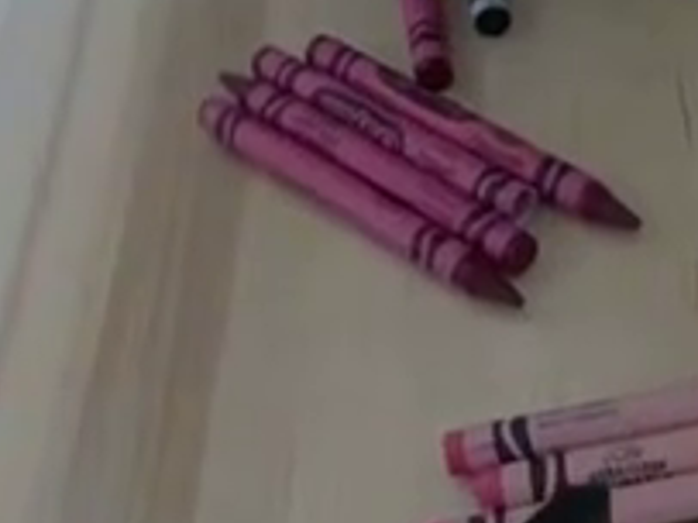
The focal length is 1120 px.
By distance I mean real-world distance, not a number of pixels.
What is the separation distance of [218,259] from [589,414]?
3.68 inches

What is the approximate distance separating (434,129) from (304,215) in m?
0.033

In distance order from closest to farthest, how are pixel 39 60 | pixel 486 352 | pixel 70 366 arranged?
pixel 486 352, pixel 70 366, pixel 39 60

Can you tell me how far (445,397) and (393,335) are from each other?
1.8 centimetres

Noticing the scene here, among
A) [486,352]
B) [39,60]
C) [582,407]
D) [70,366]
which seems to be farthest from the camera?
[39,60]

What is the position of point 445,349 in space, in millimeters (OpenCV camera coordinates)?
(19, 17, 217)

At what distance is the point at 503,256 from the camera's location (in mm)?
216

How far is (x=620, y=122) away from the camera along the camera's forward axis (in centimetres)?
23.2

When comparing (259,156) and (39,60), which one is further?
(39,60)

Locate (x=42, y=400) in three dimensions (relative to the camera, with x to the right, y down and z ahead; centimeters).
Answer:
(-5.9, 2.9, 24.6)

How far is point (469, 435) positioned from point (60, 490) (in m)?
0.083

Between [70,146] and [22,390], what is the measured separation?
64mm

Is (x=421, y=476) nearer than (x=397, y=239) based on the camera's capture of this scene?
Yes

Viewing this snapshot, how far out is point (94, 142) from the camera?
0.930 ft

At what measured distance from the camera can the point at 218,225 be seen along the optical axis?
256mm

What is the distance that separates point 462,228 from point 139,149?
8.9 centimetres

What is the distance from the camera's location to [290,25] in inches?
11.15

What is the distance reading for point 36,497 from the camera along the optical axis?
0.233 meters

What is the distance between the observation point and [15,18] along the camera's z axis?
1.047 ft

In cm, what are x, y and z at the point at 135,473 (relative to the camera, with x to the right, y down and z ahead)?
(-3.9, 4.1, 22.7)

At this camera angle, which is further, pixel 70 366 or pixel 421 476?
pixel 70 366

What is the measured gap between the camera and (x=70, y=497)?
0.755ft

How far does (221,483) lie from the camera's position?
21.9 cm
